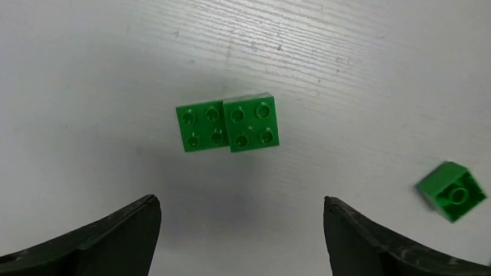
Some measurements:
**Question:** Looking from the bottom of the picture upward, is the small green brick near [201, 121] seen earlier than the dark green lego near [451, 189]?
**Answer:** no

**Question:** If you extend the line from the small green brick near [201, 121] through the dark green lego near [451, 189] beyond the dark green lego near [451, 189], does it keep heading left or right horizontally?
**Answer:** right

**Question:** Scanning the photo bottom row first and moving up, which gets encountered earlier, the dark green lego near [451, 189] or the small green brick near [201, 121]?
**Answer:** the dark green lego

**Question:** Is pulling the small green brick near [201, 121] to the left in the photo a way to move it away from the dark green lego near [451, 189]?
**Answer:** yes

